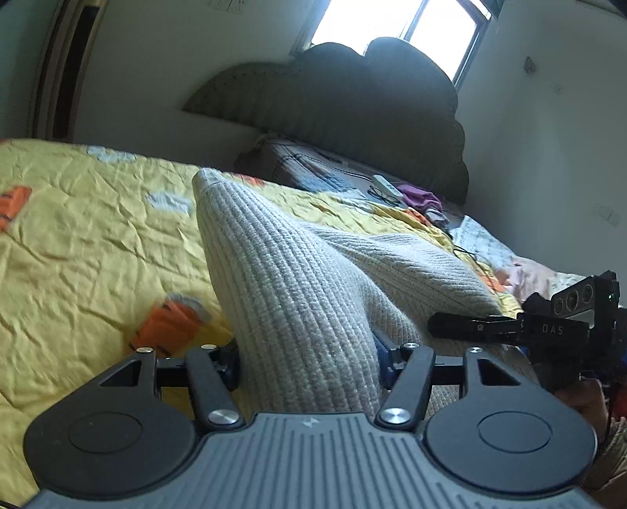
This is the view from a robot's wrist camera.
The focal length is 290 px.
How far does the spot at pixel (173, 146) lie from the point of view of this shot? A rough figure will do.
Around 114 cm.
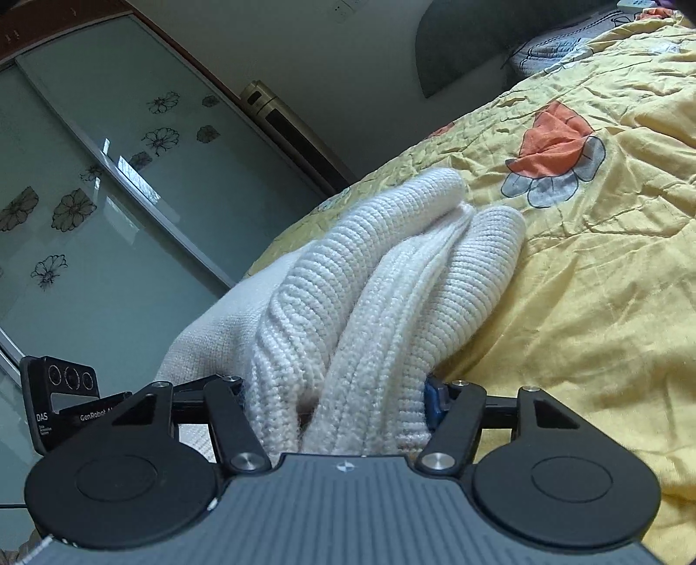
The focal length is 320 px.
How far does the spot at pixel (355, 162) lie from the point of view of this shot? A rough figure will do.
Around 145 cm.
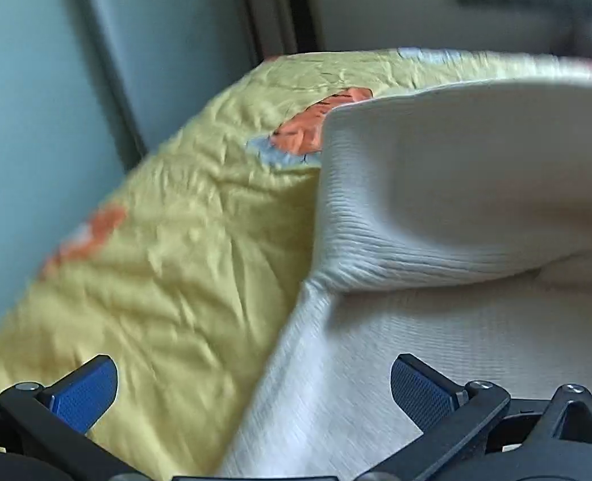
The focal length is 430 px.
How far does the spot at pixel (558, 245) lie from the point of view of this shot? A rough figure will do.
Around 22 cm.
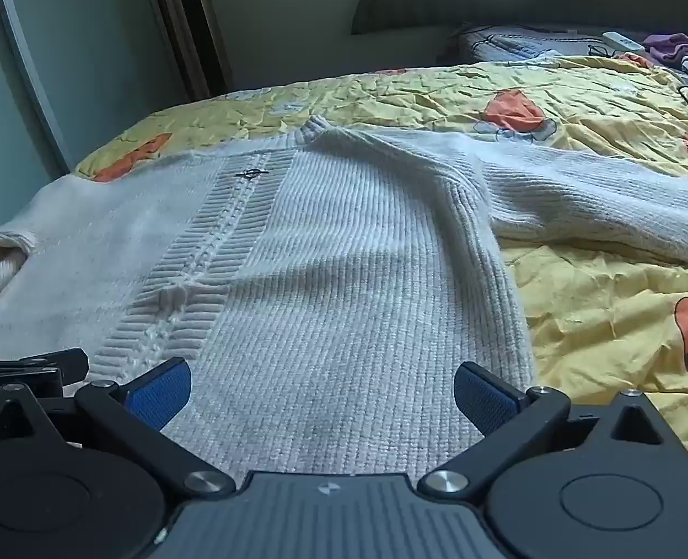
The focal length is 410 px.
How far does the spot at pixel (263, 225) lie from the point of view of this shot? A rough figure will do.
Around 35 cm.
